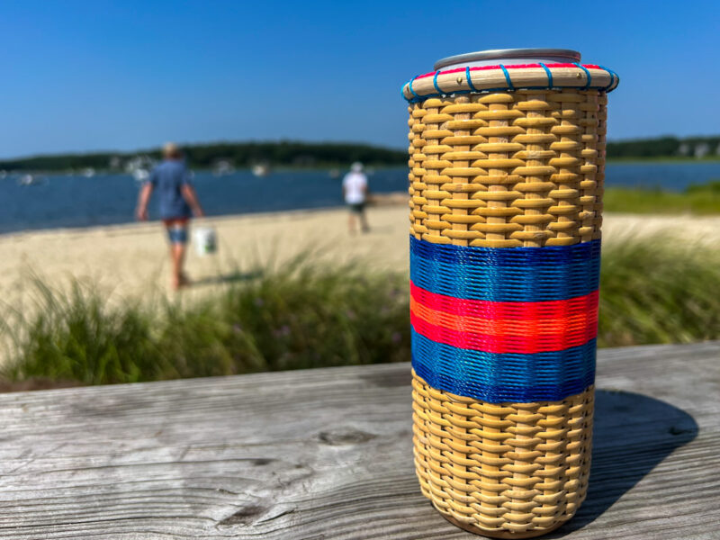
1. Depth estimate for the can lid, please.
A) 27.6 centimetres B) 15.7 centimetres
A
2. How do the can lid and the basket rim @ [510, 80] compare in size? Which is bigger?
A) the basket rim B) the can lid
A
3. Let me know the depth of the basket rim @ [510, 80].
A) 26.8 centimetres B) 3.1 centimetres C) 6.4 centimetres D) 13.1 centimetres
A
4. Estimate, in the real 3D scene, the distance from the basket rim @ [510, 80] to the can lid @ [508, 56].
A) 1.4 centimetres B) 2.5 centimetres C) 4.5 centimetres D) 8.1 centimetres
A
